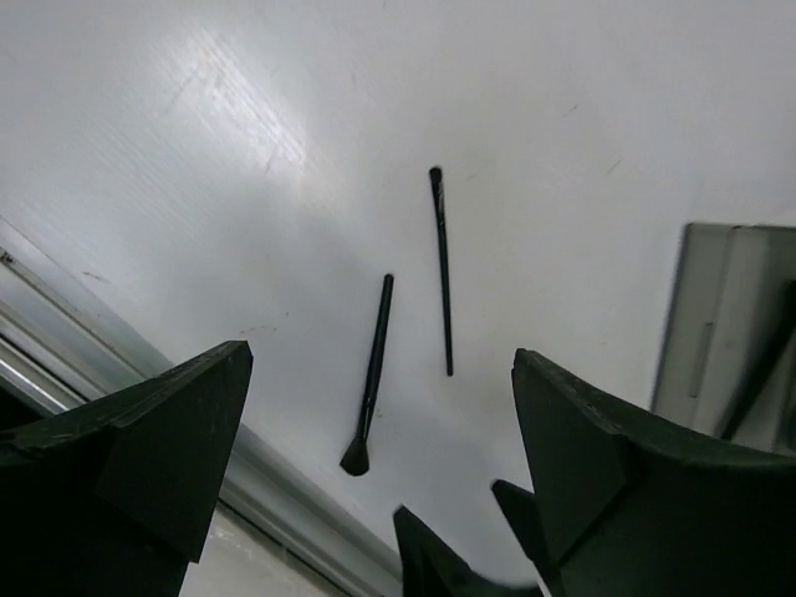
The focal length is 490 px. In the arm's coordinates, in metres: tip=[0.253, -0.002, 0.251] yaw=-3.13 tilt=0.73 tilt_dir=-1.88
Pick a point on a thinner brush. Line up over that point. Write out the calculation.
Thinner brush: pixel (444, 268)
Where the gripper would land: (307, 264)
Error right in the image: about 0.111 m
Error up in the image: about -0.004 m
Image right, in the arm's axes = (cos(yaw), sin(yaw)) = (cos(-3.13), sin(-3.13)) = (-1.000, -0.012)
Image up, in the arm's axes = (-sin(yaw), cos(yaw)) = (0.012, -1.000)
Move = error right * image right + error up * image up = 0.111 * (-1.000, -0.012) + (-0.004) * (0.012, -1.000) = (-0.111, 0.003) m
Target = tip + move = (0.253, -0.002) + (-0.111, 0.003) = (0.142, 0.001) m
Length of the move = sqrt((-0.111)^2 + 0.003^2) = 0.111 m
Lined up already (within 0.02 m)? 0.111 >= 0.02, so no
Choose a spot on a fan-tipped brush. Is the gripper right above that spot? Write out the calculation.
Fan-tipped brush: pixel (372, 373)
Where the gripper would land: (307, 264)
Error right in the image: about 0.050 m
Error up in the image: about -0.091 m
Image right, in the arm's axes = (cos(yaw), sin(yaw)) = (cos(-3.13), sin(-3.13)) = (-1.000, -0.012)
Image up, in the arm's axes = (-sin(yaw), cos(yaw)) = (0.012, -1.000)
Move = error right * image right + error up * image up = 0.050 * (-1.000, -0.012) + (-0.091) * (0.012, -1.000) = (-0.051, 0.090) m
Target = tip + move = (0.253, -0.002) + (-0.051, 0.090) = (0.202, 0.088) m
Length of the move = sqrt((-0.051)^2 + 0.090^2) = 0.103 m
Lined up (within 0.02 m)? 0.103 >= 0.02, so no
